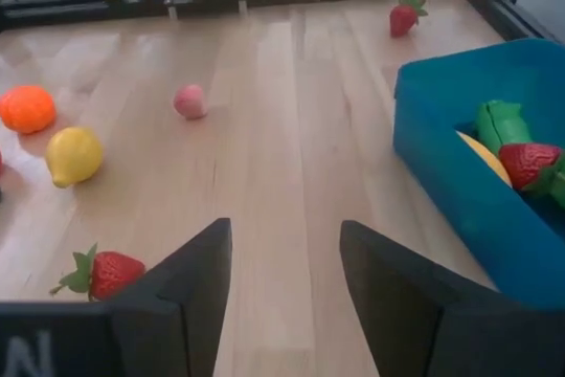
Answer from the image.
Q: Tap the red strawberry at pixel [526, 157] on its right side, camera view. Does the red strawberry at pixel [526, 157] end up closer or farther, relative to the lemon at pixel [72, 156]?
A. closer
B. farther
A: A.
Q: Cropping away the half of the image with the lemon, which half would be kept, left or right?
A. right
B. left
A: A.
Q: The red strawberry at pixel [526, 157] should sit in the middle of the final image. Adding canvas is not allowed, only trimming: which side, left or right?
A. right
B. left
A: B.
